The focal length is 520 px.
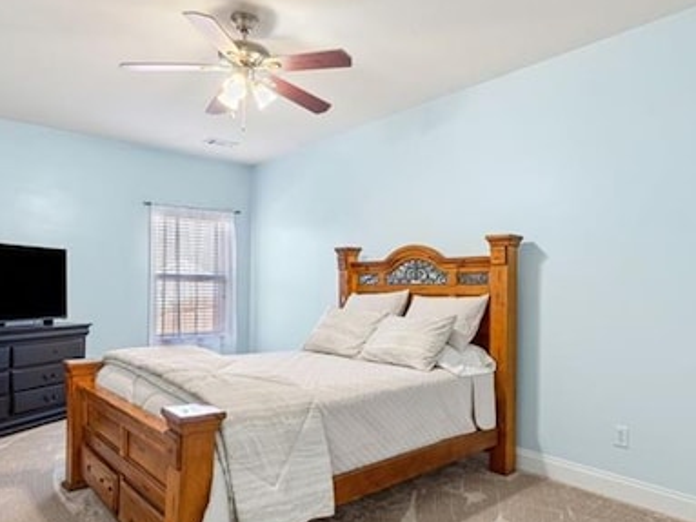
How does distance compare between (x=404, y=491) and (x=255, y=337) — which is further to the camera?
(x=255, y=337)

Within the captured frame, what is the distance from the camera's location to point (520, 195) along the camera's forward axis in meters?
3.46

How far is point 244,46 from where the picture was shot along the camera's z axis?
2.73 meters

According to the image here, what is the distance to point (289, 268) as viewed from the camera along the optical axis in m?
5.63

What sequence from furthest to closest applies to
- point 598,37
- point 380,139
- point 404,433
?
point 380,139, point 598,37, point 404,433

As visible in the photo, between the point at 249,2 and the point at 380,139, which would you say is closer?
the point at 249,2

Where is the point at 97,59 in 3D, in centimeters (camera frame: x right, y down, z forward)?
(-158, -126, 345)

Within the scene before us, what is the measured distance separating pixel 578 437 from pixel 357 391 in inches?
60.2

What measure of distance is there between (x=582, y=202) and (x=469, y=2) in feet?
4.28

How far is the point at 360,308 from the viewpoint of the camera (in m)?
3.90

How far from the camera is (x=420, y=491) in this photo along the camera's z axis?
2930 millimetres

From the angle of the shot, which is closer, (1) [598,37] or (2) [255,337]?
(1) [598,37]

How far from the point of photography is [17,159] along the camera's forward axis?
4.76 metres

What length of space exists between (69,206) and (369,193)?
2832 millimetres

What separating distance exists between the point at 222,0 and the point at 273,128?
2.16m

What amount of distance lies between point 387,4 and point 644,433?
266 cm

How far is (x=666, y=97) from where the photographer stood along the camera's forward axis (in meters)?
2.82

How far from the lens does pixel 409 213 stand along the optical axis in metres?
4.25

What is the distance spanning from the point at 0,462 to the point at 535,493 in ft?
11.0

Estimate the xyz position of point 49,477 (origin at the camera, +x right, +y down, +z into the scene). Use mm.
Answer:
(-1785, 1304, 3118)

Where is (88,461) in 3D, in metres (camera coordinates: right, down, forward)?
(-1.40, 1.08, 2.80)

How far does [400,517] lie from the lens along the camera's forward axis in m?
2.60

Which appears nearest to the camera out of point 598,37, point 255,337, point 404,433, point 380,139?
point 404,433
